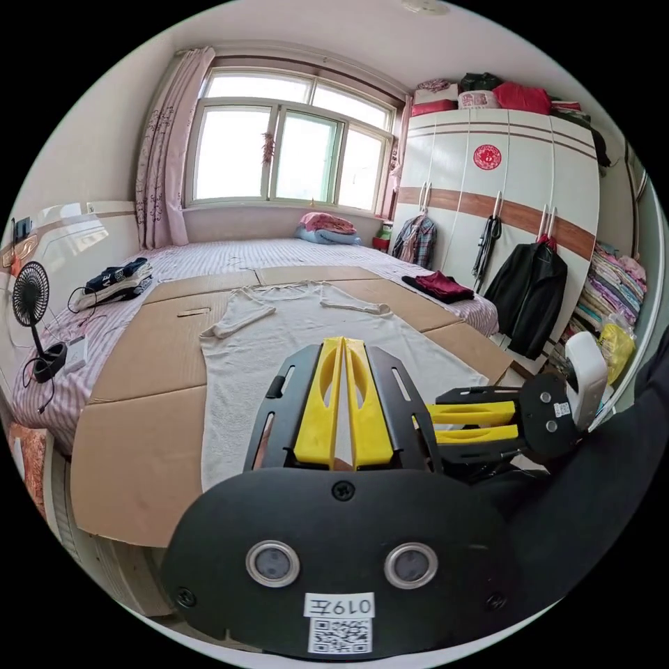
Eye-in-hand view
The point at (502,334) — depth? That's 213.1 centimeters.
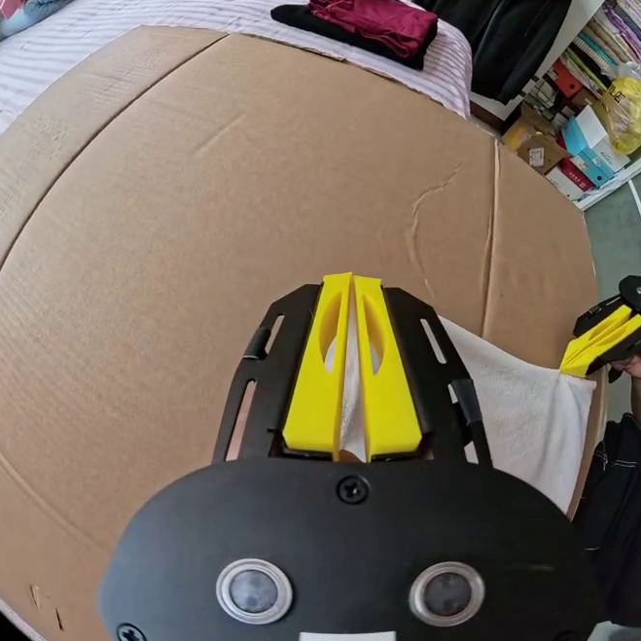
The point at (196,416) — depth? That's 20.2 centimeters.
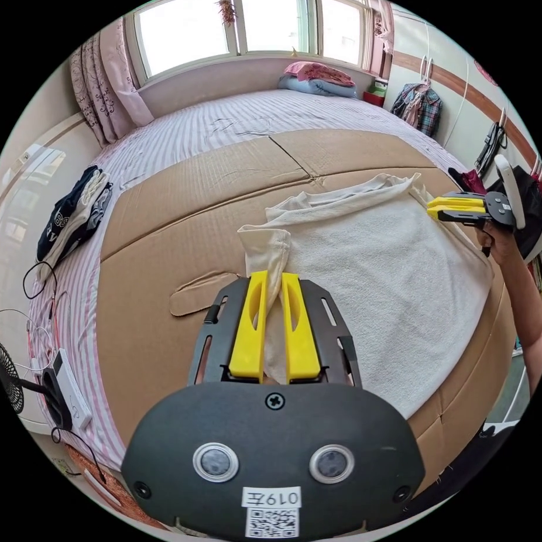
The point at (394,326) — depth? That's 25.6 centimeters.
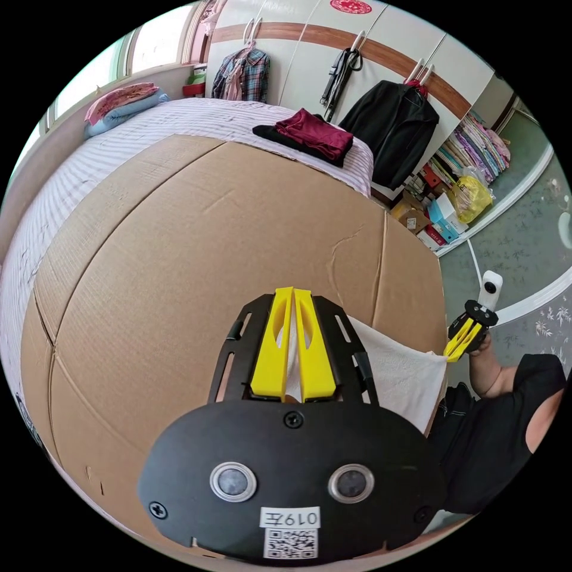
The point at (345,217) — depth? That's 33.9 centimeters.
